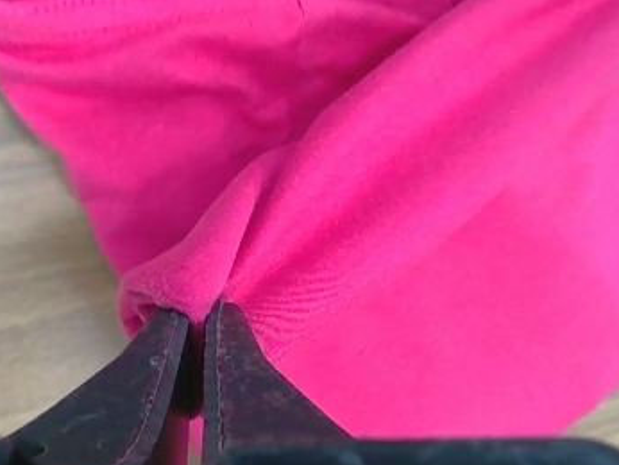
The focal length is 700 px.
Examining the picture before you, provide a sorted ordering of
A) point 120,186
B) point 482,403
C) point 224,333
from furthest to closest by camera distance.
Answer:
point 482,403 → point 120,186 → point 224,333

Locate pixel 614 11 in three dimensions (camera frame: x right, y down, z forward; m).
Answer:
(0.085, -0.062, 0.206)

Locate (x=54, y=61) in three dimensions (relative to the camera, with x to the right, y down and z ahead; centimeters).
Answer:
(-6.9, -4.6, 18.3)

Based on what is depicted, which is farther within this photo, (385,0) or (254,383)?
(385,0)

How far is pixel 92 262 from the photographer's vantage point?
0.20 m

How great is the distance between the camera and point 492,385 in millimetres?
258

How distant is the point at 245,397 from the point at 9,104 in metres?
0.14

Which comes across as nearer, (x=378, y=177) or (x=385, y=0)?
(x=378, y=177)

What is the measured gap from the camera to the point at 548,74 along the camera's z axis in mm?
196

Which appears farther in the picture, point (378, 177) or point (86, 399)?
point (378, 177)

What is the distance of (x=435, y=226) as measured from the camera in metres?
0.18

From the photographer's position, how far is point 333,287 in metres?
0.16

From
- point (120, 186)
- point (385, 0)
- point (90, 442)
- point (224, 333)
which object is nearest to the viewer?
point (90, 442)

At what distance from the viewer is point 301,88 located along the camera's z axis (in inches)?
8.38

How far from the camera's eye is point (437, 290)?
24.1 centimetres

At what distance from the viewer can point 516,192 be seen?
0.819 ft

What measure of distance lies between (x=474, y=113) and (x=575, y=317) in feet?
0.39

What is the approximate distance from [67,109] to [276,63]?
0.06 m

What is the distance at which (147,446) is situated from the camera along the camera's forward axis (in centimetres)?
7.5

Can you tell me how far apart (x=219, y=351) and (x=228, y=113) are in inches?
4.44

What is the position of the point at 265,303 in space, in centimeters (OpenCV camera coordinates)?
(-1.0, 1.5, 15.4)

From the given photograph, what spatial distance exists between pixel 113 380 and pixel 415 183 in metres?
0.10

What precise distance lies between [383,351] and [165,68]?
11.3 centimetres
